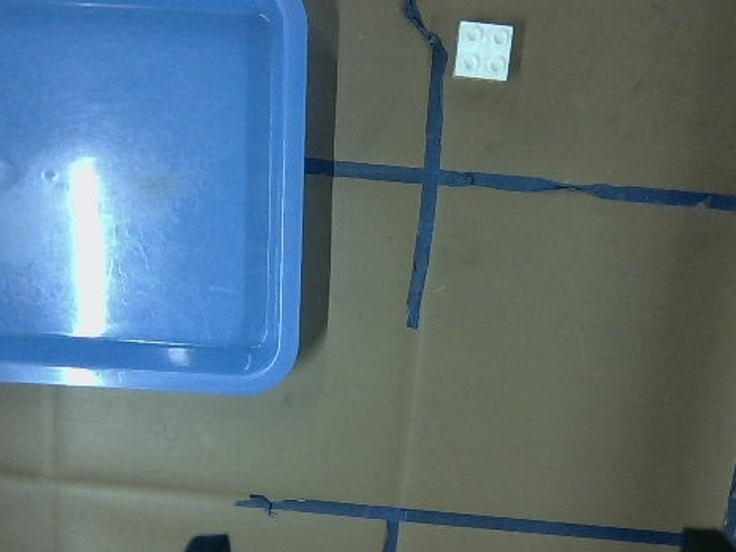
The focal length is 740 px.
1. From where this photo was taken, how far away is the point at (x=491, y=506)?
About 51.8cm.
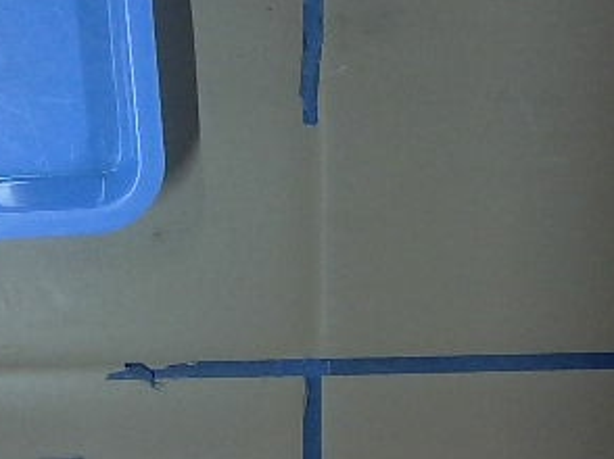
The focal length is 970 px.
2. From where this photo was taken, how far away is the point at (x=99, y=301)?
About 53.0cm.
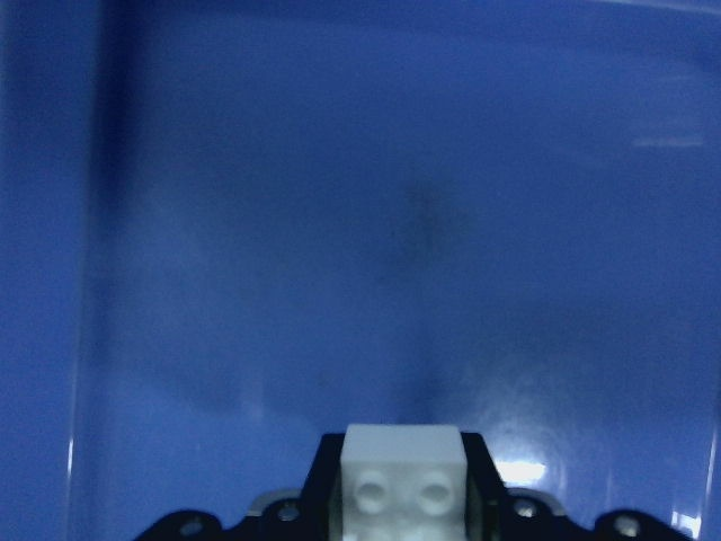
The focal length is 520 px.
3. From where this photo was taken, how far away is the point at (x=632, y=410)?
About 18.2cm.
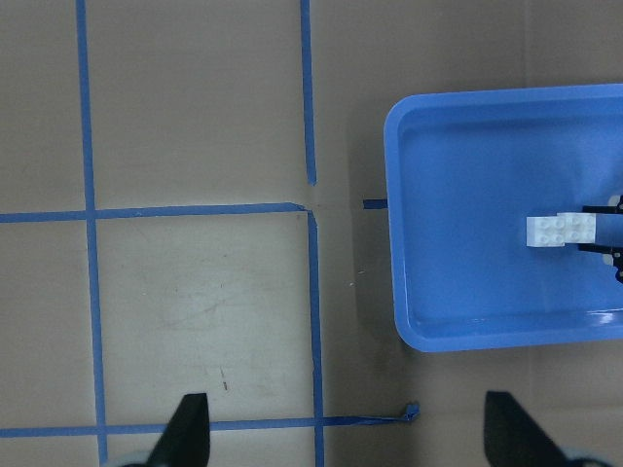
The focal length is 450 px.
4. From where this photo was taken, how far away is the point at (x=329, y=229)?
About 49.6cm.
